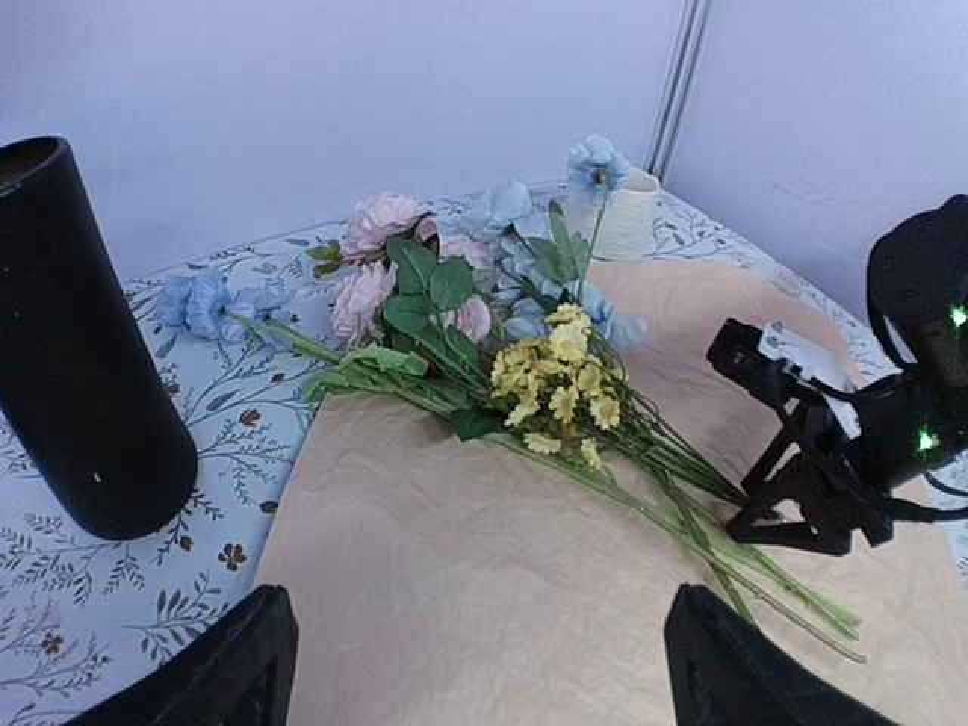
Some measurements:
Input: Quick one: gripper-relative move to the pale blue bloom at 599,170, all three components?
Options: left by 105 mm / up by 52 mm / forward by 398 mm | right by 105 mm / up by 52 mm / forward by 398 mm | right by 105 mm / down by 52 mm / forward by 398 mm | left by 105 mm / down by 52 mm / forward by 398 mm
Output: right by 105 mm / up by 52 mm / forward by 398 mm
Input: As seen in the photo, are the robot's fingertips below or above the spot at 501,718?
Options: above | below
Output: above
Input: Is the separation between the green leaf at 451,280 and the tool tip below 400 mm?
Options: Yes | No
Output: Yes
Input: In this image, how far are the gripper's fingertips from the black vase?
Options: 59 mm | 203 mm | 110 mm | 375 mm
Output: 203 mm
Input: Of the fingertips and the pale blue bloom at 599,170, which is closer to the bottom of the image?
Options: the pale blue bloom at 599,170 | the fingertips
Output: the fingertips
